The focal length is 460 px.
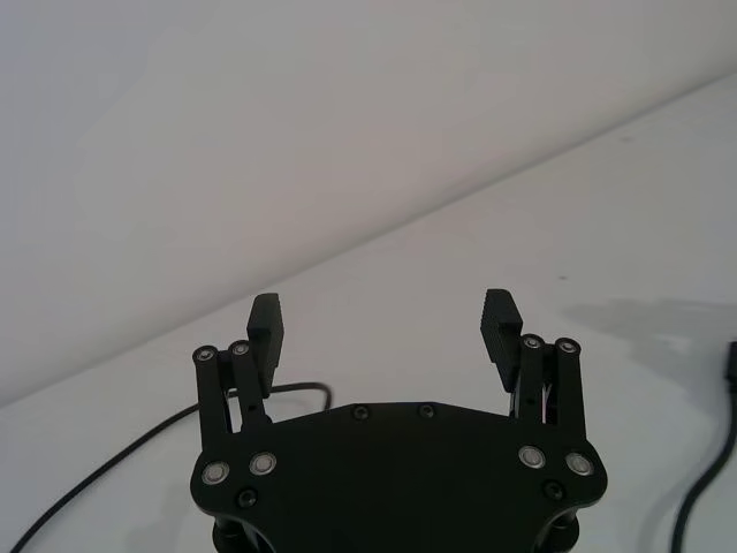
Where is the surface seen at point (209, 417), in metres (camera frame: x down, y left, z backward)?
(0.041, 0.047, -0.133)

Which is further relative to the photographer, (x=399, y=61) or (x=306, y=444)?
(x=399, y=61)

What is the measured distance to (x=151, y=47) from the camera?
0.356m

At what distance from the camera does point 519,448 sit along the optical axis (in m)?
0.106

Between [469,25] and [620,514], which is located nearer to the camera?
[620,514]

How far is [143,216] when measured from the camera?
0.390 meters

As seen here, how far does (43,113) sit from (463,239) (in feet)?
1.282

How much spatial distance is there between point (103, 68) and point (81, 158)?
71mm

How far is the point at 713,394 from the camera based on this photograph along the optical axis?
0.278m

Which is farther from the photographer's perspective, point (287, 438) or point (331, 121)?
point (331, 121)

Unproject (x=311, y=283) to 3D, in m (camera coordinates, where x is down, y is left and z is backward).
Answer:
(0.006, 0.059, -0.483)

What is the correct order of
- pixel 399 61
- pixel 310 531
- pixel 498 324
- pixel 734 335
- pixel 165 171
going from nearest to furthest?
pixel 310 531, pixel 498 324, pixel 734 335, pixel 165 171, pixel 399 61

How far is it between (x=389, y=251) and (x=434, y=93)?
0.612 feet

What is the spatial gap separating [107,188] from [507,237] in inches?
14.92

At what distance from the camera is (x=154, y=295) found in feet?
1.368

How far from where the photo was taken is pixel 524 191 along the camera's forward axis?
0.551 metres

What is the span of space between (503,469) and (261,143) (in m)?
0.389

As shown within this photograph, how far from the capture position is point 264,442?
0.109 m

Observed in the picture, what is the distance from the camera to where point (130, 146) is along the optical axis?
36.9cm

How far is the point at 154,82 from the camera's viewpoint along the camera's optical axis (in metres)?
0.365

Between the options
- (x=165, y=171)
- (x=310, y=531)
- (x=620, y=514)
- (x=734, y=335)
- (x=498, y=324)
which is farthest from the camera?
(x=165, y=171)

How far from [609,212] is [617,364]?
21.5cm

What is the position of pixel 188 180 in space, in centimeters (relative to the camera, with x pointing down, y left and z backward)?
(-8.7, 15.9, -40.2)
